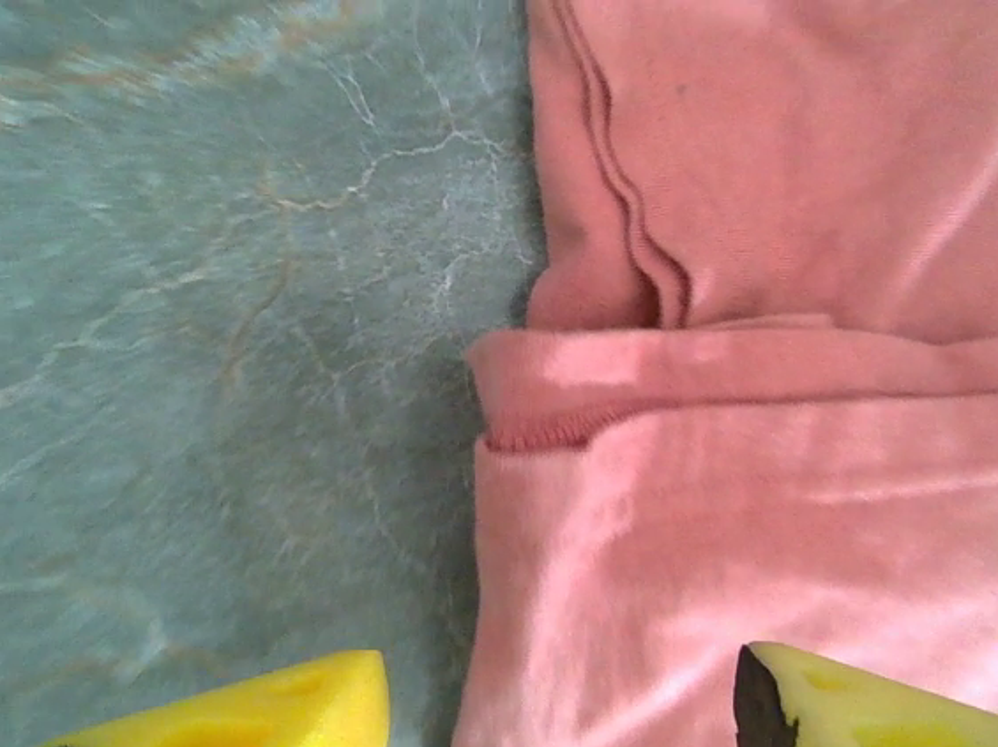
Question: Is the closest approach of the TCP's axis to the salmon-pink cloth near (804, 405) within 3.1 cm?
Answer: Nope.

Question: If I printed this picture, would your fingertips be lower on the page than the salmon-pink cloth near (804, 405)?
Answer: Yep.

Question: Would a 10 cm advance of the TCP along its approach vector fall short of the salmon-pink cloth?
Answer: Nope.

